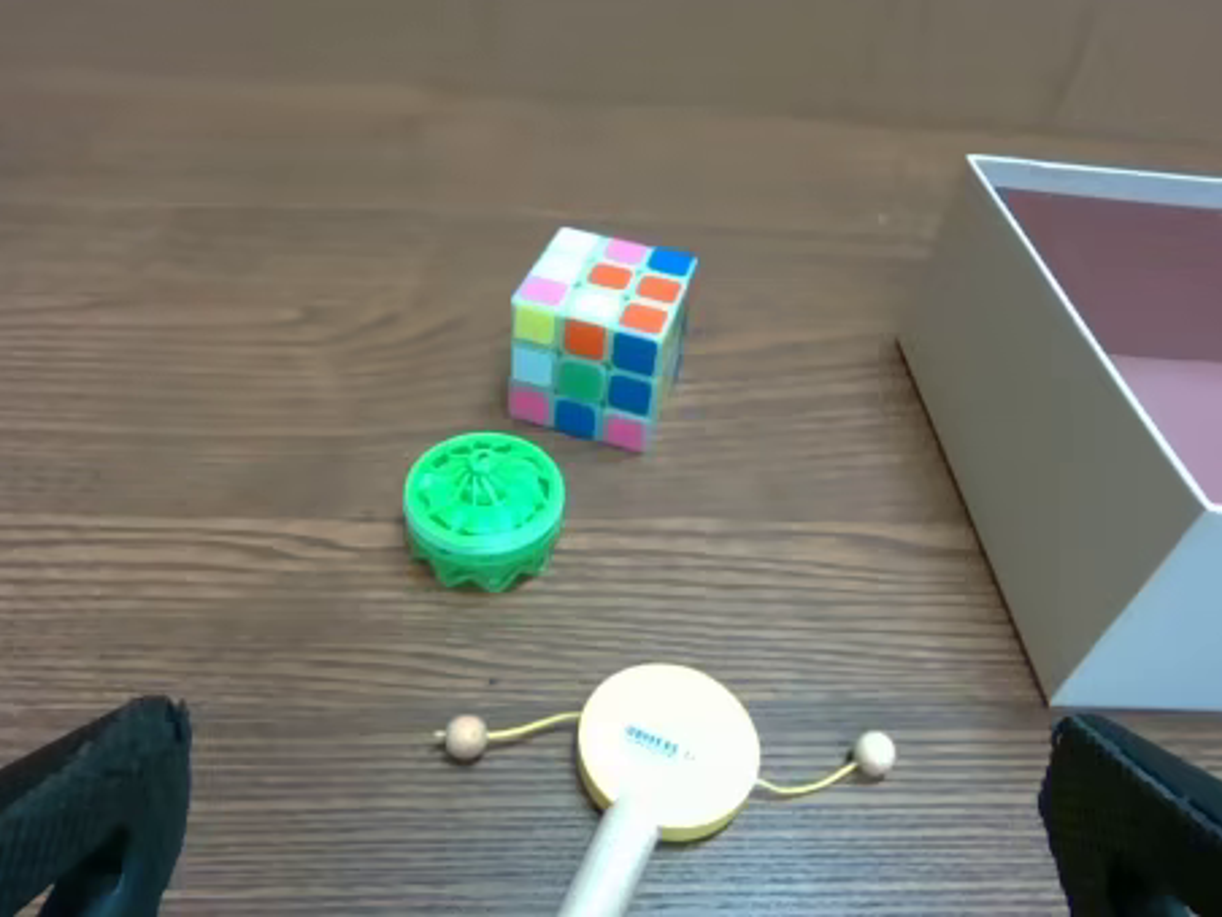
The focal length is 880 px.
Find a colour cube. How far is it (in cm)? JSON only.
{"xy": [604, 342], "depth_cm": 30.6}
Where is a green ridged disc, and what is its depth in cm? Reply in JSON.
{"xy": [482, 507], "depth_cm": 27.9}
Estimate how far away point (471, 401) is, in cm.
35.0
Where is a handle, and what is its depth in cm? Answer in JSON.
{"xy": [612, 864], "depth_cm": 21.1}
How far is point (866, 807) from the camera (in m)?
0.243
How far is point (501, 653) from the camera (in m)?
0.267
